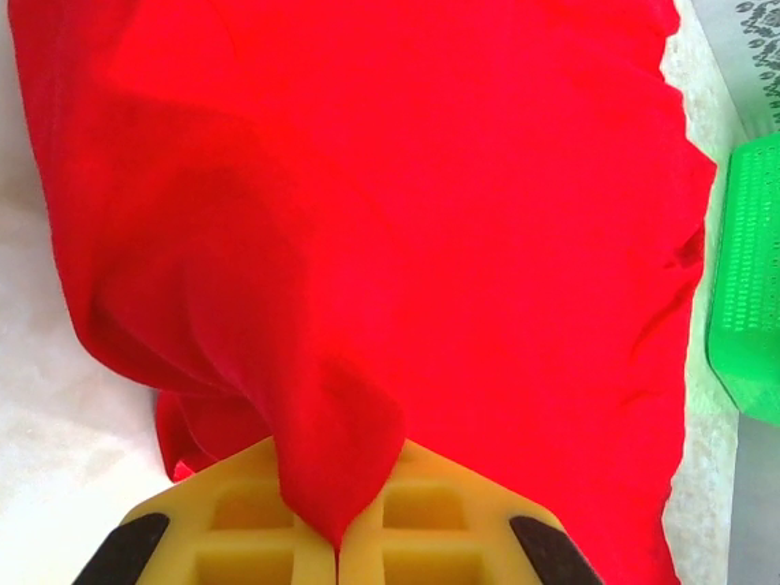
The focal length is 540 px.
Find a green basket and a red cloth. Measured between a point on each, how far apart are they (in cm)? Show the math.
Green basket: pixel (745, 315), depth: about 55.8 cm
Red cloth: pixel (377, 182), depth: about 25.3 cm
Gap in the image plane: about 42.2 cm
Depth gap = 55.8 - 25.3 = 30.5 cm
Straight-line distance = sqrt(gap in the image plane^2 + depth gap^2) = sqrt(42.2^2 + 30.5^2) = 52.1 cm
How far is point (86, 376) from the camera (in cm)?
16.2
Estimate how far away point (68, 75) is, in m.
0.137
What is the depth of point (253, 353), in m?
0.089
